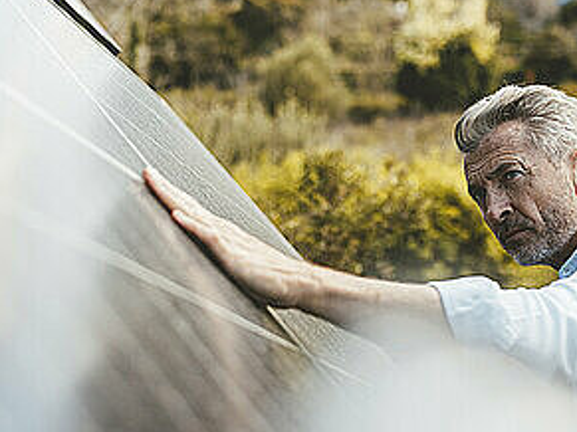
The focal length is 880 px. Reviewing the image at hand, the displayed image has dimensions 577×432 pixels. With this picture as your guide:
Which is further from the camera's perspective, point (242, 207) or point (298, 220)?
point (298, 220)

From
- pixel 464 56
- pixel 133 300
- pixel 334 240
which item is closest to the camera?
pixel 133 300

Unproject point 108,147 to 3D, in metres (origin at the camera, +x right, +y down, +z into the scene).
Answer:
(-0.34, -0.13, 1.63)

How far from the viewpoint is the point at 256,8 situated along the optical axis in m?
34.7

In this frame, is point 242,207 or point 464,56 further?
point 464,56

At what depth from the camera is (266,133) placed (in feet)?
47.0

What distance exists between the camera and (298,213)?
843 cm

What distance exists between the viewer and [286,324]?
5.91 feet

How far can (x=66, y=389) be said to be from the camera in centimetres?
78

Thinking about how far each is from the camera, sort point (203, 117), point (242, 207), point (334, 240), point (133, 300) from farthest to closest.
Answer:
point (203, 117) → point (334, 240) → point (242, 207) → point (133, 300)

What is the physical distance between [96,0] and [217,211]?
71.5ft

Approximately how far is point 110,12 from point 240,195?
2017 centimetres

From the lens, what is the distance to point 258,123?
47.6ft

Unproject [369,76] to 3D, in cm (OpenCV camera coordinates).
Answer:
(276, -475, 2979)

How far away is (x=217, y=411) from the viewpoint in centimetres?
97

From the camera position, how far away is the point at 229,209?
233 centimetres

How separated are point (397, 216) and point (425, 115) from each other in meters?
18.5

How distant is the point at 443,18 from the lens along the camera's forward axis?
28.7 meters

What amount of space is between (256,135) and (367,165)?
3.76 m

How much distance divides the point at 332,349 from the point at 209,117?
12.4m

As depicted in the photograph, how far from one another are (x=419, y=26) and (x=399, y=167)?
776 inches

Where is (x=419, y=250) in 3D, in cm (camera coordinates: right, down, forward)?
(123, 32, 837)

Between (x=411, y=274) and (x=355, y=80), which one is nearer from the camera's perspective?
(x=411, y=274)
